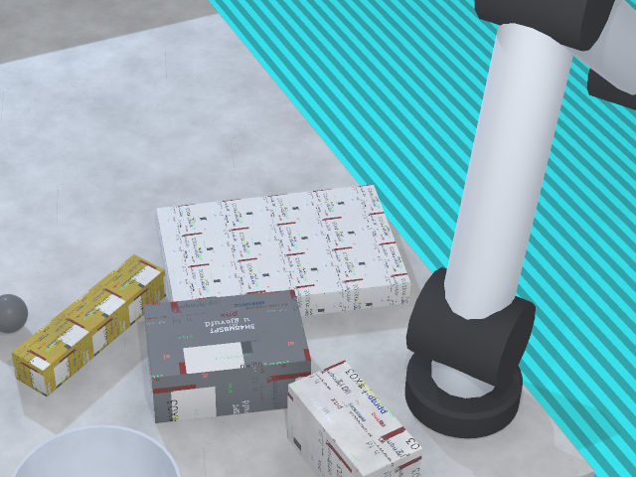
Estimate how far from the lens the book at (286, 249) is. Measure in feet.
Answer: 4.8
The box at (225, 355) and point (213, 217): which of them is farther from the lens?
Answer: point (213, 217)
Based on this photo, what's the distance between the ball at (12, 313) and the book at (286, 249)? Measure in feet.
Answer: 1.0
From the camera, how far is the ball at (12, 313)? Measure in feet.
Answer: 4.5
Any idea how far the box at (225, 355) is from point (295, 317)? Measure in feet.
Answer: 0.3
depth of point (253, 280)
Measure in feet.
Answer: 4.7
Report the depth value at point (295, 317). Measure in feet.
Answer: 4.4
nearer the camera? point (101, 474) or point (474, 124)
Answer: point (101, 474)
